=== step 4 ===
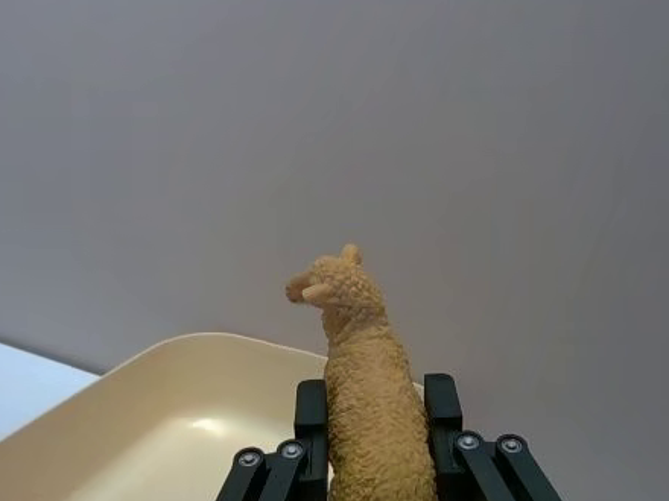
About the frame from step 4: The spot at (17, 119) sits 48.4 cm from the camera.
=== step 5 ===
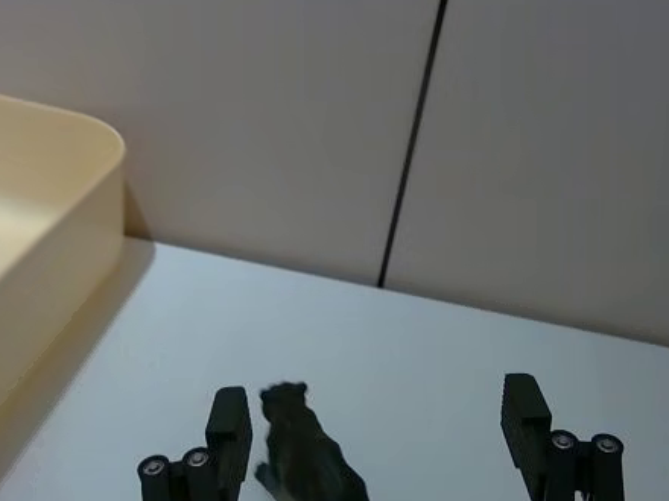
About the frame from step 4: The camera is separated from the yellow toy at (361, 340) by 17.1 cm.
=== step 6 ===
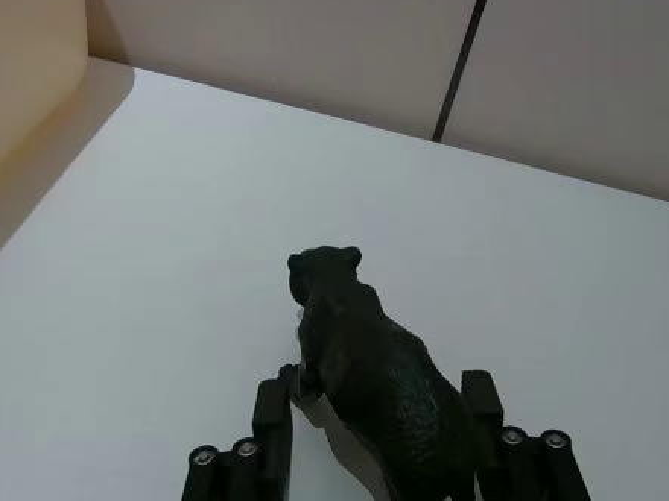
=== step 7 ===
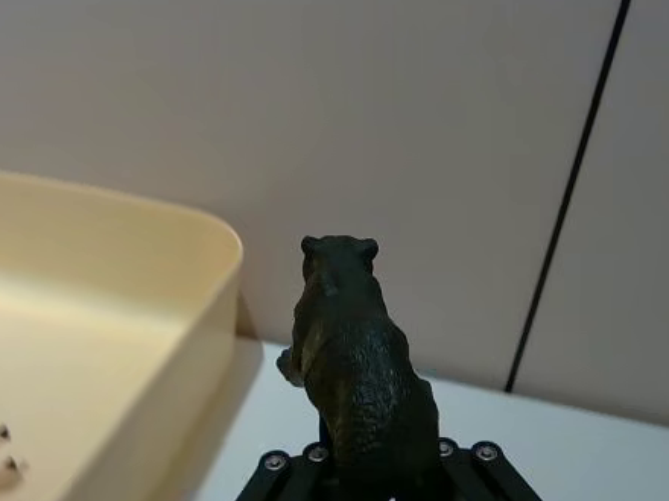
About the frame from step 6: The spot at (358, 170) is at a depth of 27.1 cm.
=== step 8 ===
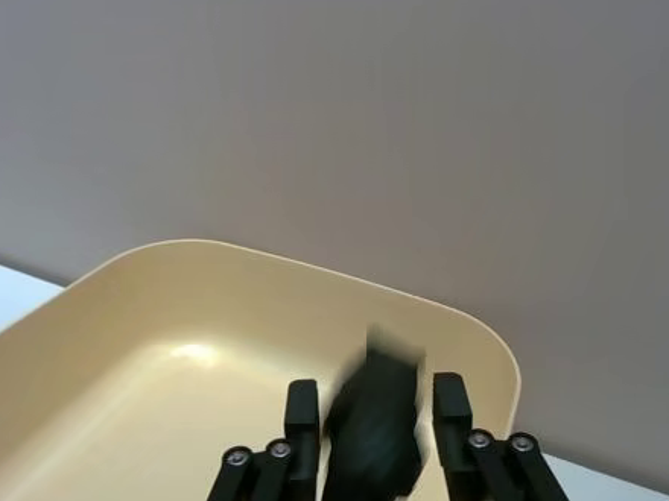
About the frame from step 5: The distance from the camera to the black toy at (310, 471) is 22.3 cm.
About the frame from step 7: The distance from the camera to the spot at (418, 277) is 32.8 cm.
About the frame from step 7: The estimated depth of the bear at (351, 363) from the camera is 14.2 cm.
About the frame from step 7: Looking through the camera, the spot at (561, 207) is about 28.5 cm away.
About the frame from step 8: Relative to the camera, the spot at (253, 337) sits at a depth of 38.4 cm.
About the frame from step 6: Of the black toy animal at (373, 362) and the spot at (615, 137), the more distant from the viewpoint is the spot at (615, 137).
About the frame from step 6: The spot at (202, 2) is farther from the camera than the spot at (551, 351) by 6.7 cm.
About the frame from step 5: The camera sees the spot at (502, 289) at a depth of 38.6 cm.
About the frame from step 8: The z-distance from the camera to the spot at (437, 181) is 28.0 cm.
